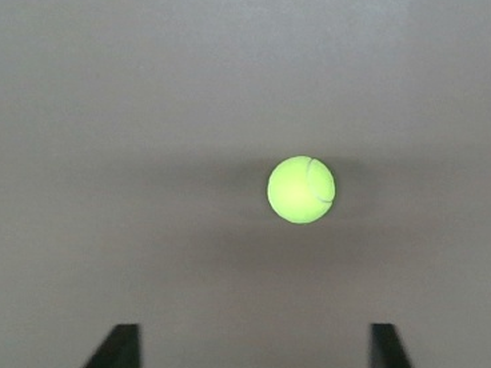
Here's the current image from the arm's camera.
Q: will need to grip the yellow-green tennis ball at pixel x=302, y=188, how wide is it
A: 6.1 centimetres
